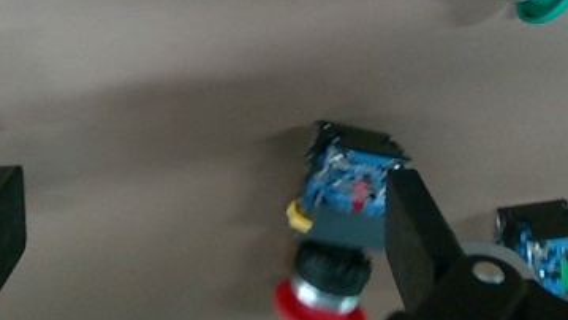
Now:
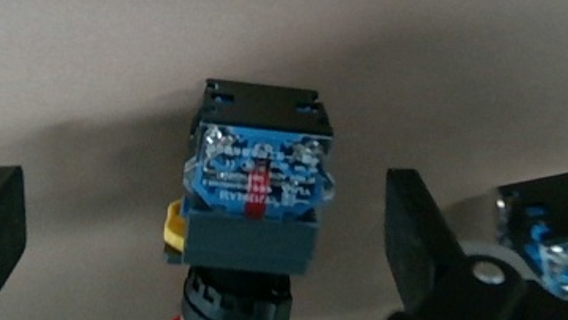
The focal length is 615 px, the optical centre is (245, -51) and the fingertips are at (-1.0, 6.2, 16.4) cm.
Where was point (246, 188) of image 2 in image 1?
[353, 193]
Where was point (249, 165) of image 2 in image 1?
[357, 177]
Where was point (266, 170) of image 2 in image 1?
[366, 181]
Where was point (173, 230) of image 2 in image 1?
[297, 217]
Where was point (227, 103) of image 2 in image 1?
[339, 136]
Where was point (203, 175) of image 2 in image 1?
[327, 182]
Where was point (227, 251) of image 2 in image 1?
[336, 232]
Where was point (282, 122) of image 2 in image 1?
[379, 151]
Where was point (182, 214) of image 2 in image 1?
[307, 207]
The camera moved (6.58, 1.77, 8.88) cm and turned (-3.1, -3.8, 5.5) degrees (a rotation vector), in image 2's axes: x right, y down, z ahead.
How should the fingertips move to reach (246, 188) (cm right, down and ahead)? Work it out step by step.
Match in image 1: (353, 193)
Lens distortion: small
With the camera's turn undone = (353, 193) rotated by (3.1, 3.8, -5.5) degrees = (414, 145)
Parallax in x = 414 - 246 = 168 px
Pixels from centre = 414 - 245 = 169 px
Depth = (focal length * move right - pixels from centre * move ahead) / parallax = (615 * 6.58 - 169 * 8.88) / 168 = (4046.7 - 1500.72) / 168 = 2545.98 / 168 = 15.2 cm
Right of the camera = (x - centre x) * depth / focal length = (246 - 245) * 15.2 / 615 = 0.0 cm
Down from the camera = (y - centre y) * depth / focal length = (188 - (-51)) * 15.2 / 615 = 5.9 cm
From the fingertips = (right, down, depth) - fingertips = (0.0, 5.9, 15.2) - (-1.0, 6.2, 16.4) = (1.0, -0.3, -1.2) cm
Is that point where the fingertips would close? yes
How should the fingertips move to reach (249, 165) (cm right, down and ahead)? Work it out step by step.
Match in image 1: (357, 177)
Lens distortion: small
With the camera's turn undone = (357, 177) rotated by (3.1, 3.8, -5.5) degrees = (417, 129)
Parallax in x = 417 - 249 = 168 px
Pixels from centre = 417 - 245 = 172 px
Depth = (focal length * move right - pixels from centre * move ahead) / parallax = (615 * 6.58 - 172 * 8.88) / 168 = (4046.7 - 1527.36) / 168 = 2519.34 / 168 = 15.0 cm
Right of the camera = (x - centre x) * depth / focal length = (249 - 245) * 15.0 / 615 = 0.1 cm
Down from the camera = (y - centre y) * depth / focal length = (165 - (-51)) * 15.0 / 615 = 5.3 cm
From the fingertips = (right, down, depth) - fingertips = (0.1, 5.3, 15.0) - (-1.0, 6.2, 16.4) = (1.1, -0.9, -1.4) cm
Is that point where the fingertips would close? maybe
